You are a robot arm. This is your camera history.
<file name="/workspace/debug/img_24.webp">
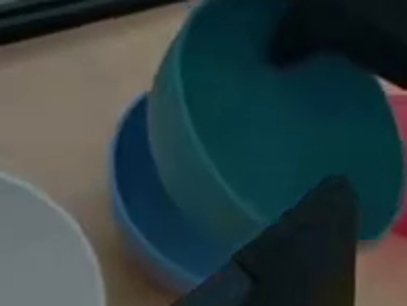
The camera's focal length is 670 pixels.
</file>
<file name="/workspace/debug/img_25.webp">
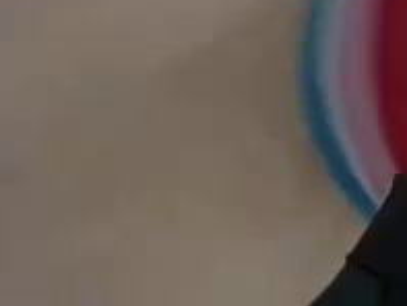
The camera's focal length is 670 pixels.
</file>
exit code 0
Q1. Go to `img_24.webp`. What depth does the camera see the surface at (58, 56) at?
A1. roughly 51.2 cm

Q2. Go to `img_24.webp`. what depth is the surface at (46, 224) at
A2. roughly 36.8 cm

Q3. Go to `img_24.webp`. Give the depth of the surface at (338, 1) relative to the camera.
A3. roughly 28.8 cm

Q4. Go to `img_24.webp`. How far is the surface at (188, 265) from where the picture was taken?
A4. roughly 37.3 cm

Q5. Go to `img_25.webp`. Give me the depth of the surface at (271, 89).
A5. roughly 30.6 cm

